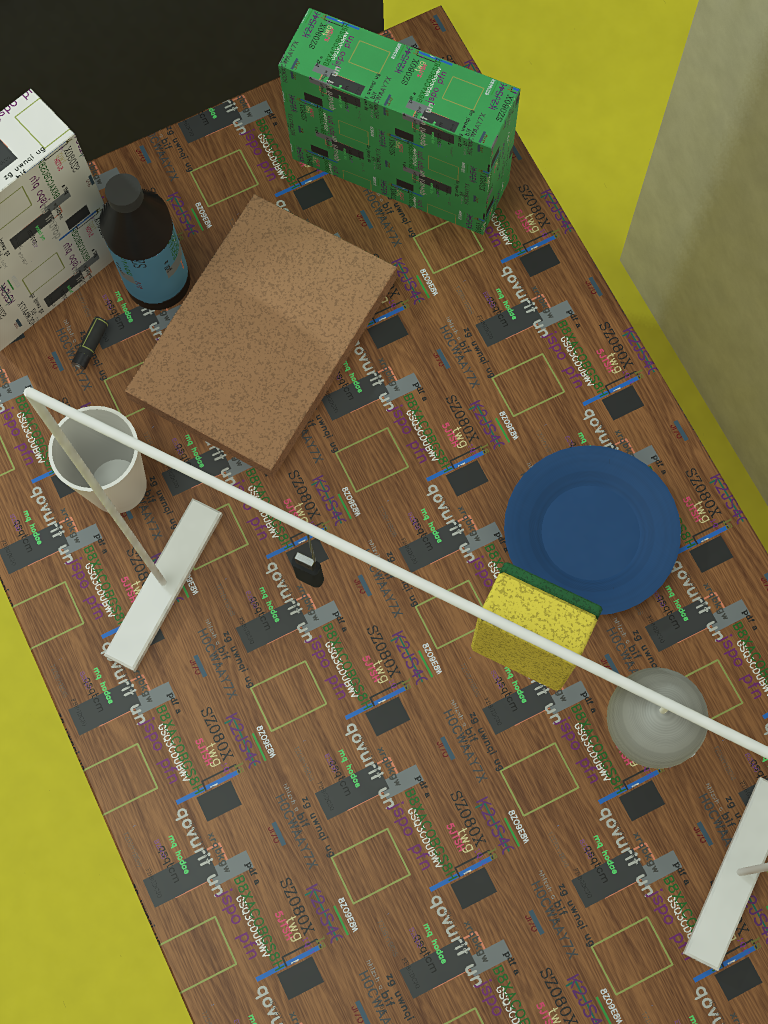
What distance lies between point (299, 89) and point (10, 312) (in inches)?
12.95

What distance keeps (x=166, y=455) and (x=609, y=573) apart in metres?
0.573

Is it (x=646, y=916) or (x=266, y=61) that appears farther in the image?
(x=266, y=61)

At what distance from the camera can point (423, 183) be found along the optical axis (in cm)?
134.3

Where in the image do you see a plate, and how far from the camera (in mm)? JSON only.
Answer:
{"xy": [594, 526], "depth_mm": 1300}

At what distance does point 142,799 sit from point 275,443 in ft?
1.089

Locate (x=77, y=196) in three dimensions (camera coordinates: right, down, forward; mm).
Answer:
(-265, -273, 1258)

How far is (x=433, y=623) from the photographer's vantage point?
50.49 inches

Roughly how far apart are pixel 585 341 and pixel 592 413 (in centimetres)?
7.1

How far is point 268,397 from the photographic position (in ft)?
4.329

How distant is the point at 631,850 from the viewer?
48.22 inches

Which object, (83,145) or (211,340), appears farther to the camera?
(83,145)

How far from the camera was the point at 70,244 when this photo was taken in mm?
1309

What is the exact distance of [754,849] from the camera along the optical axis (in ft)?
3.974

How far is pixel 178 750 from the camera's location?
1.256m

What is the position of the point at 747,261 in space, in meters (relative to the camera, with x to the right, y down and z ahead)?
(0.481, -0.331, 1.926)

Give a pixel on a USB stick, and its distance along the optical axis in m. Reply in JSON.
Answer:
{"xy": [307, 570], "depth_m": 0.893}

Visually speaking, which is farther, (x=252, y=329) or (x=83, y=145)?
(x=83, y=145)

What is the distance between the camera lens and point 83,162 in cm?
122.5
